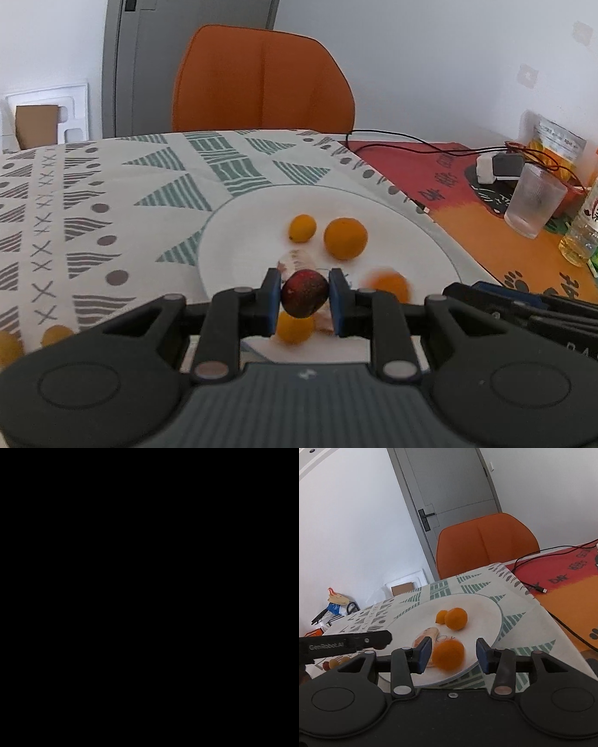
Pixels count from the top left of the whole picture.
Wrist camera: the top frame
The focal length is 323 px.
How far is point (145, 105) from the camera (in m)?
1.433
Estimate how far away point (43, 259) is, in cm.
19.1
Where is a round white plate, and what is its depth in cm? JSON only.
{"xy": [232, 231], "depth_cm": 24.7}
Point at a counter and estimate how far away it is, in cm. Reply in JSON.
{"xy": [51, 214], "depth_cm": 23.6}
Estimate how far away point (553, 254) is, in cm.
40.3
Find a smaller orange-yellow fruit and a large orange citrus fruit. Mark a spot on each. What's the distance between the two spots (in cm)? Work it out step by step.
Smaller orange-yellow fruit: at (302, 227), depth: about 28.3 cm
Large orange citrus fruit: at (345, 238), depth: about 26.4 cm
Gap in the image plane: about 3.7 cm
Depth gap = 28.3 - 26.4 = 1.9 cm
Distance = sqrt(gap in the image plane^2 + depth gap^2) = sqrt(3.7^2 + 1.9^2) = 4.2 cm
